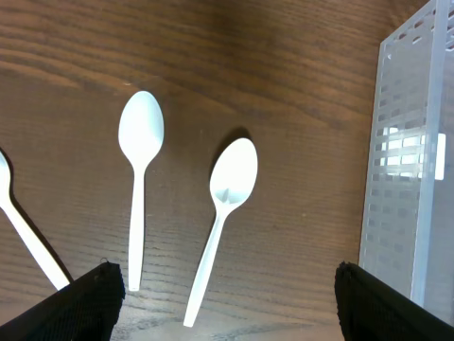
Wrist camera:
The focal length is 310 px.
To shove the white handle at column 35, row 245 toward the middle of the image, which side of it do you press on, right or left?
left

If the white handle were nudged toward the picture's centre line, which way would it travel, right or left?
right

